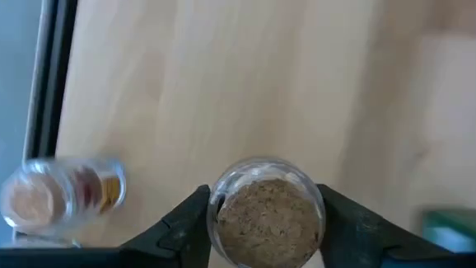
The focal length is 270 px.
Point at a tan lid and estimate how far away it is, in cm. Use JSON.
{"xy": [32, 199], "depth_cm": 13.2}
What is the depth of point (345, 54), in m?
0.166
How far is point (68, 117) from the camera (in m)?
0.192
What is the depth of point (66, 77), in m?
0.206
